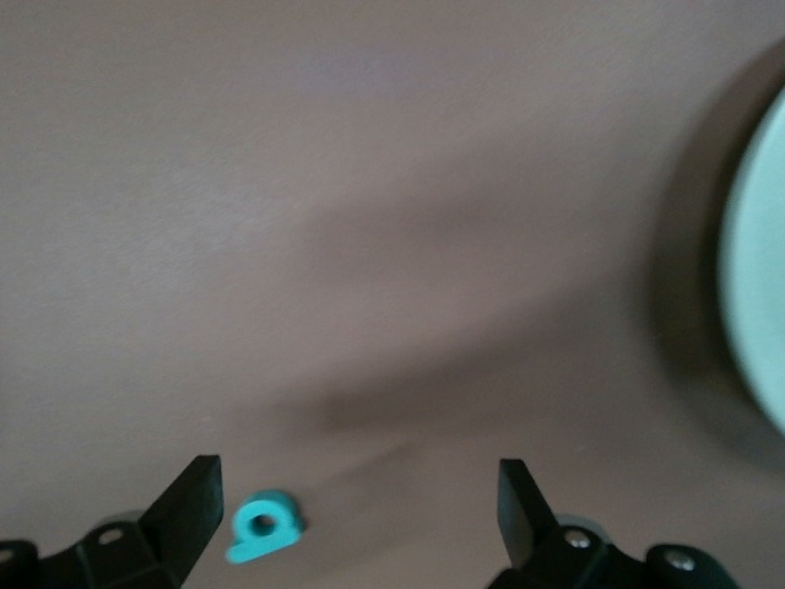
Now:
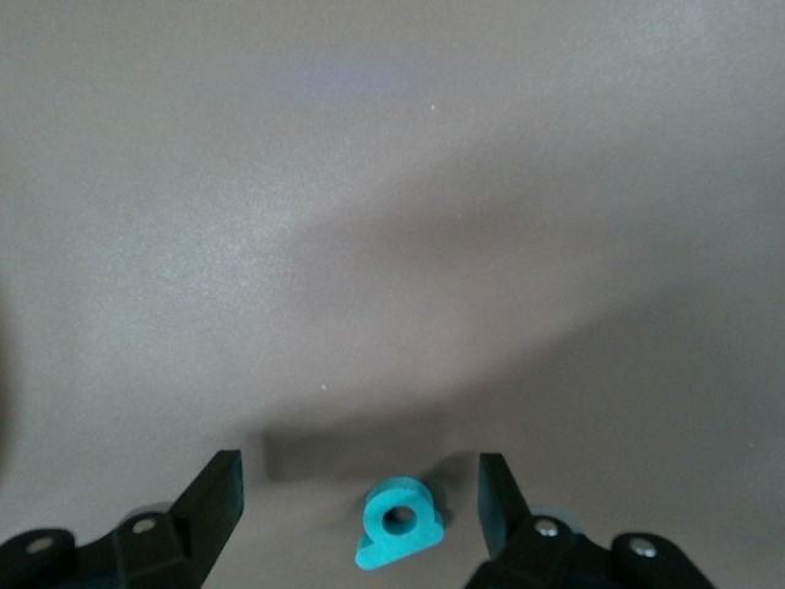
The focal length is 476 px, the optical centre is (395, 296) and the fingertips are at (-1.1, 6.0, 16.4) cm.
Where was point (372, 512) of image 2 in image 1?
[241, 518]
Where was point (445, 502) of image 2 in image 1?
[303, 511]
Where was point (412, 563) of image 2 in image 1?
[271, 559]
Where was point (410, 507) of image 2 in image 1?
[272, 515]
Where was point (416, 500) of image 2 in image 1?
[278, 509]
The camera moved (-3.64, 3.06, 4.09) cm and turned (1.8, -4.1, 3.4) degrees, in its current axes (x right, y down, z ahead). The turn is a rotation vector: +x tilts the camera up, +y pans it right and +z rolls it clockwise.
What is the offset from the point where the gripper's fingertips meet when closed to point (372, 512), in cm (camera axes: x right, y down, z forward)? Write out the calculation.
Match in image 1: (241, 518)
Lens distortion: small
Corrected for the turn = (241, 518) rotated by (-1.8, 4.1, -3.4) degrees = (289, 540)
Parallax in x = 289 - 372 = -83 px
Pixels from centre = 289 - 395 = -106 px
Depth = (focal length · move right - pixels from centre · move ahead) / parallax = (476 · (-3.64) - (-106) · 4.09) / (-83) = (-1732.64 - (-433.54)) / (-83) = -1299.1 / (-83) = 15.7 cm
Right of the camera = (x - centre x) · depth / focal length = (372 - 395) · 15.7 / 476 = -0.8 cm
Down from the camera = (y - centre y) · depth / focal length = (512 - 296) · 15.7 / 476 = 7.1 cm
From the fingertips = (right, down, depth) - fingertips = (-0.8, 7.1, 15.7) - (-1.1, 6.0, 16.4) = (0.3, 1.1, -0.7) cm
Would closing now pinch that exact spot? maybe
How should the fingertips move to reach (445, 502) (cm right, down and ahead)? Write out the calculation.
Match in image 1: (303, 511)
Lens distortion: small
Corrected for the turn = (303, 511) rotated by (-1.8, 4.1, -3.4) degrees = (350, 531)
Parallax in x = 350 - 445 = -95 px
Pixels from centre = 350 - 395 = -45 px
Depth = (focal length · move right - pixels from centre · move ahead) / parallax = (476 · (-3.64) - (-45) · 4.09) / (-95) = (-1732.64 - (-184.05)) / (-95) = -1548.59 / (-95) = 16.3 cm
Right of the camera = (x - centre x) · depth / focal length = (445 - 395) · 16.3 / 476 = 1.7 cm
Down from the camera = (y - centre y) · depth / focal length = (502 - 296) · 16.3 / 476 = 7.1 cm
From the fingertips = (right, down, depth) - fingertips = (1.7, 7.1, 16.3) - (-1.1, 6.0, 16.4) = (2.8, 1.1, -0.1) cm
Would closing now pinch that exact spot? maybe
